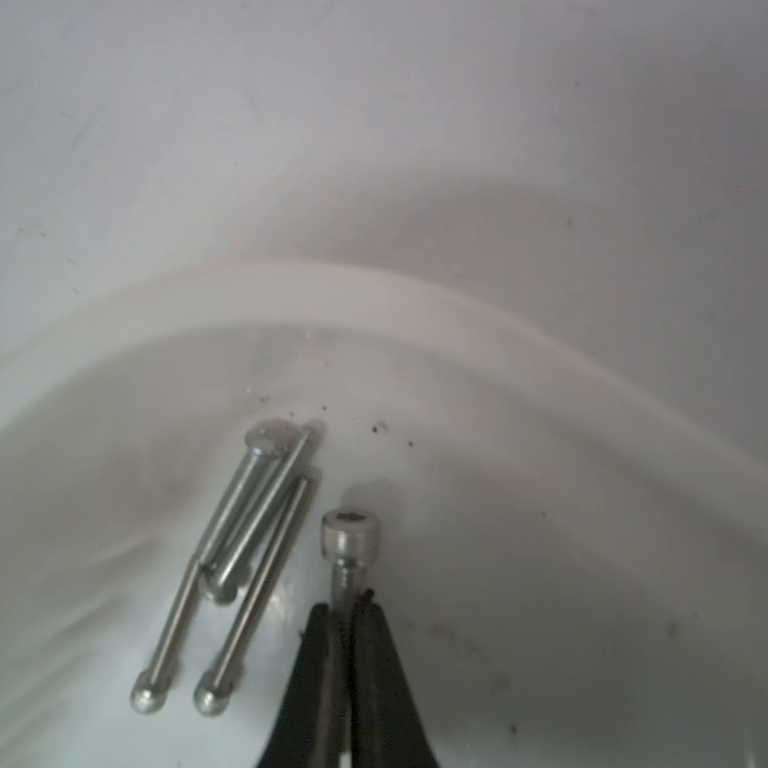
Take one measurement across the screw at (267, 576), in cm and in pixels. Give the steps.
Actual size ≈ 5.9 cm
Edges: (203, 714), (313, 480)
Size in pixels = √((313 − 203)² + (714 − 480)²) = 259 px
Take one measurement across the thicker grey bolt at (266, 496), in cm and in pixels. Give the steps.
Actual size ≈ 4.4 cm
Edges: (212, 600), (303, 426)
Size in pixels = √((303 − 212)² + (600 − 426)²) = 196 px
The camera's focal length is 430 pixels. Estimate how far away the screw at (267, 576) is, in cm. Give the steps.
Distance from the camera = focal length × actual size / size in pixels = 430 × 5.9 / 259 = 9.8 cm
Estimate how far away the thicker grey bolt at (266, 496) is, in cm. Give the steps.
Distance from the camera = focal length × actual size / size in pixels = 430 × 4.4 / 196 = 9.7 cm
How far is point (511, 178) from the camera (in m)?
0.100
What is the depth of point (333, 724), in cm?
7.1
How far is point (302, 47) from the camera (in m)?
0.107
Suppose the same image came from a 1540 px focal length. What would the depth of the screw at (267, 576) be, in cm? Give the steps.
Distance from the camera = focal length × actual size / size in pixels = 1540 × 5.9 / 259 = 35.1 cm
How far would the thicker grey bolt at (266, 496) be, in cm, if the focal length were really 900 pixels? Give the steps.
Distance from the camera = focal length × actual size / size in pixels = 900 × 4.4 / 196 = 20.2 cm
